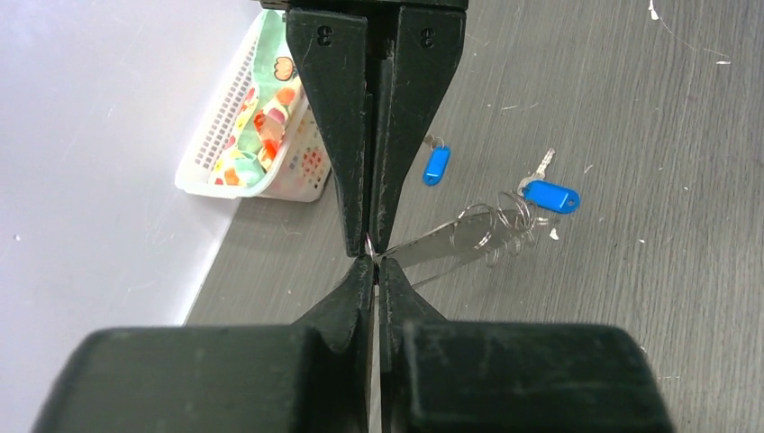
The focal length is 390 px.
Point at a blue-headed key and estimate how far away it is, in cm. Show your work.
Position in the image: (552, 198)
Opposite edges: (525, 188), (578, 205)
Span in pixels = √((578 − 525)² + (205 − 188)²) = 56 px
Actual span ≈ 4.6 cm
Distance from the camera = focal length × actual span ÷ span in pixels = 390 × 4.6 ÷ 56 = 32.0 cm
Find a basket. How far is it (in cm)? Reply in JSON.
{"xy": [293, 182], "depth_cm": 47.6}
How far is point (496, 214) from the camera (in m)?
0.37
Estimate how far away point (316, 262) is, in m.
0.49
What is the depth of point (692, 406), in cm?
23.6
